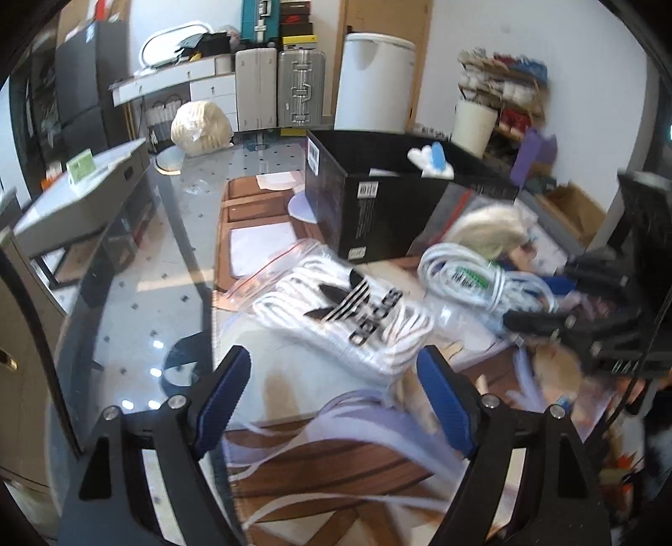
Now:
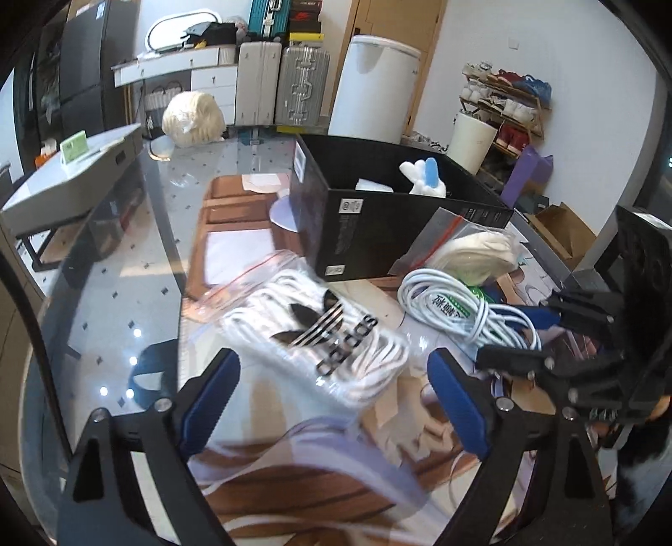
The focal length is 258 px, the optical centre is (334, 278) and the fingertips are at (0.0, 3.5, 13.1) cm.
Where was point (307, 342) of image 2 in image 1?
[338, 317]
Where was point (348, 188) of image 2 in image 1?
[364, 173]
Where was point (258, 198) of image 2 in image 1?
[275, 195]
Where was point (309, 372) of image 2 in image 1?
[342, 344]
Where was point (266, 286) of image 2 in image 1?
[294, 271]
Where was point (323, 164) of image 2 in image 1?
[336, 154]
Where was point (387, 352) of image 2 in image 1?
[413, 321]
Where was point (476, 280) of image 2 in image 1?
[490, 255]
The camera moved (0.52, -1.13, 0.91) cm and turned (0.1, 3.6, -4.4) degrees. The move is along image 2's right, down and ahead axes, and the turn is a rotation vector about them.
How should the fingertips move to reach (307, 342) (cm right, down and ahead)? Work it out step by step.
Match in image 1: (338, 317)
Lens distortion: small
Without the rotation = (338, 317) rotated by (-0.1, -3.6, 4.4) degrees = (319, 317)
Parallax in y = 317 - 342 = -25 px
Pixels from centre = 317 - 278 = 39 px
Depth = (focal length × move down - pixels from centre × move ahead) / parallax = (258 × (-1.13) - 39 × 0.91) / (-25) = (-291.54 - 35.49) / (-25) = -327.03 / (-25) = 13.1 cm
Right of the camera = (x - centre x) × depth / focal length = (307 - 334) × 13.1 / 258 = -1.4 cm
Down from the camera = (y - centre y) × depth / focal length = (342 - 278) × 13.1 / 258 = 3.2 cm
From the fingertips = (right, down, depth) - fingertips = (-1.4, 3.2, 13.1) - (0.0, 3.5, 13.1) = (-1.4, -0.3, 0.0) cm
Would the fingertips close on that exact spot? yes
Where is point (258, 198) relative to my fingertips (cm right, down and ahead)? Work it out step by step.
Match in image 1: (275, 195)
Lens distortion: small
Without the rotation = (275, 195) rotated by (-0.1, -3.6, 4.4) degrees = (264, 189)
Parallax in y = 189 - 198 = -9 px, too small to triangulate
Depth by eye ≈ 25.1 cm
Right of the camera ≈ -7.9 cm
Down from the camera ≈ -8.3 cm
From the fingertips = (right, down, depth) - fingertips = (-7.9, -8.3, 25.1) - (0.0, 3.5, 13.1) = (-7.9, -11.8, 12.0) cm
Would the fingertips close on that exact spot? no
